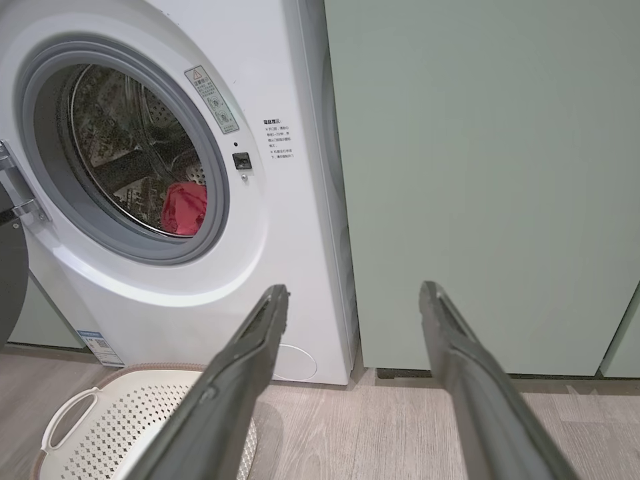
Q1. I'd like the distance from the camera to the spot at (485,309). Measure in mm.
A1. ~484 millimetres

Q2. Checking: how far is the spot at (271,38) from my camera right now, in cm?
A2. ~34.4 centimetres

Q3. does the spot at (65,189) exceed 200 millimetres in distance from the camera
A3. yep

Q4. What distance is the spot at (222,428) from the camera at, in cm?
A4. ~6.3 centimetres

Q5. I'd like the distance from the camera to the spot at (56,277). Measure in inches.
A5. ~25.6 inches

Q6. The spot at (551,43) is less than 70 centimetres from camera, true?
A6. yep

